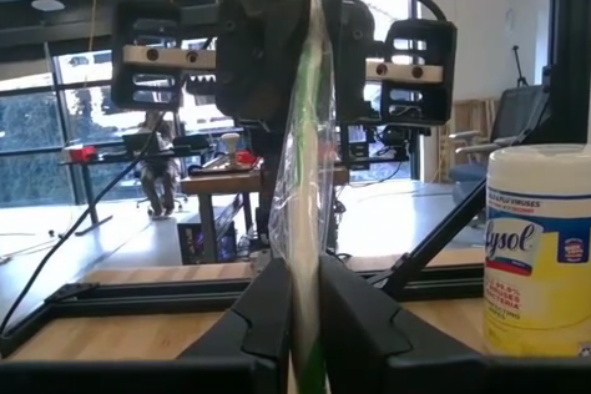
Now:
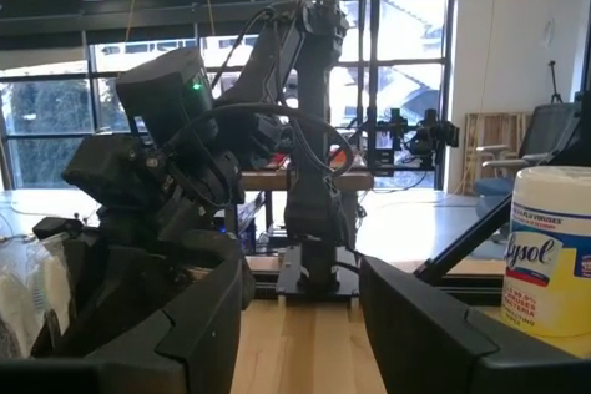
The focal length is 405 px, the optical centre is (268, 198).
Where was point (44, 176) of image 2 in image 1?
[18, 194]
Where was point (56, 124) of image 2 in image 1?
[27, 139]
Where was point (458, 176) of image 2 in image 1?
[433, 165]
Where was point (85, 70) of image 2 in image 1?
[51, 82]
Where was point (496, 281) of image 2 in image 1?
[478, 270]
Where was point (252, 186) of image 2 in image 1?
[227, 189]
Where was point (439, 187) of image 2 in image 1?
[416, 177]
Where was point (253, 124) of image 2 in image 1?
moved
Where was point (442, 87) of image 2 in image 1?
hidden
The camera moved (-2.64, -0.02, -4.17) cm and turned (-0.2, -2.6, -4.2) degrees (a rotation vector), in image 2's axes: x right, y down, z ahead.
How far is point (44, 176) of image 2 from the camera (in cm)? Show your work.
Match in image 1: (18, 194)
Lens distortion: small
Without the rotation = (18, 194) rotated by (0.2, 2.6, 4.2) degrees = (44, 176)
Disparity in x = 44 - 44 = 0 px, too small to triangulate
Depth by eye ≈ 514.0 cm
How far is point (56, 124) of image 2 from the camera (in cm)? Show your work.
Match in image 1: (27, 139)
Lens distortion: small
Without the rotation = (27, 139) rotated by (0.2, 2.6, 4.2) degrees = (56, 123)
Disparity in y = 123 - 124 = -1 px, too small to triangulate
Depth by eye ≈ 498.5 cm
